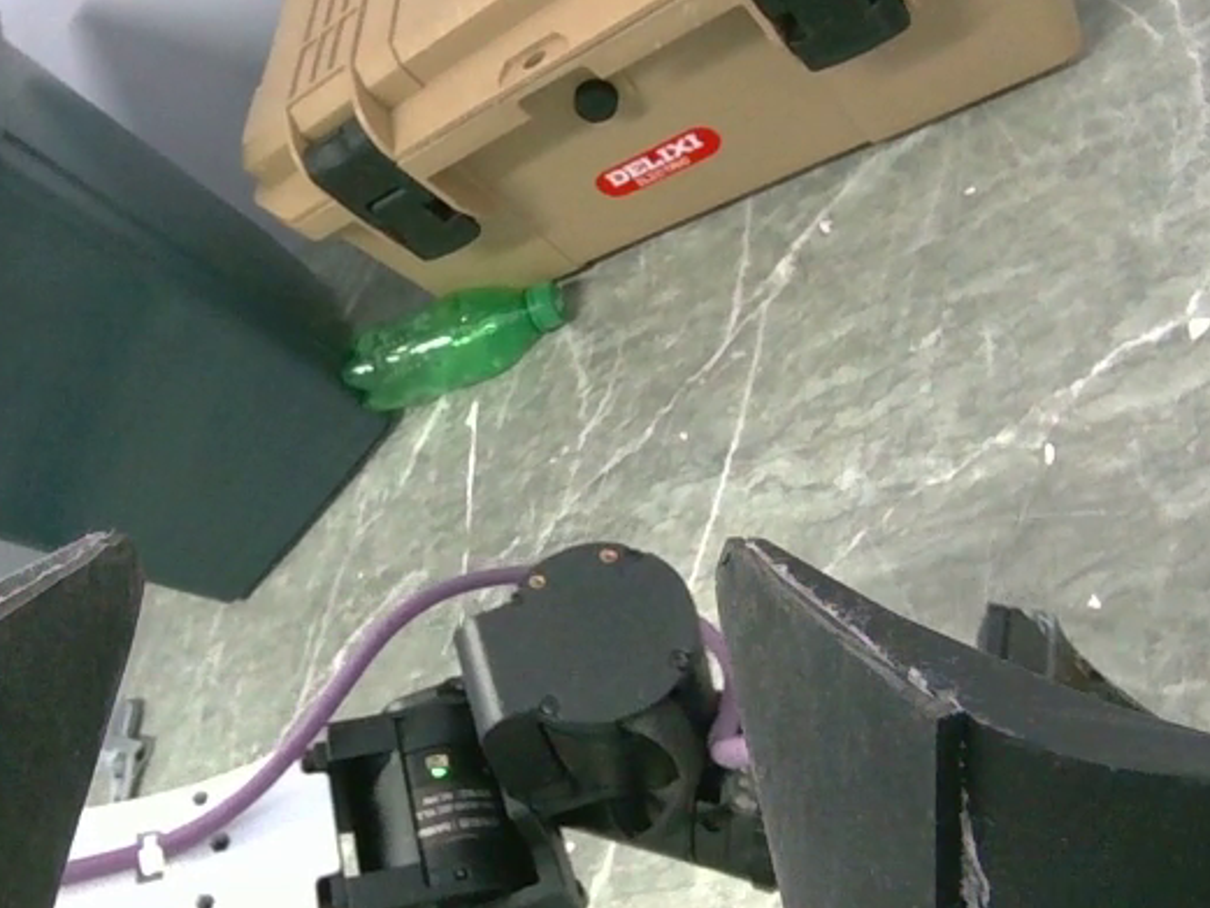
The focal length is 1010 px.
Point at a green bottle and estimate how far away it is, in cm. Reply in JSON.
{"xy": [437, 351], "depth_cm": 69.1}
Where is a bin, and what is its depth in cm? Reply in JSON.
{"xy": [61, 340], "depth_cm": 59.9}
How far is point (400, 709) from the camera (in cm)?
35.2
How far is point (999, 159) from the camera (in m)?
0.502
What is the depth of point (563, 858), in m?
0.311
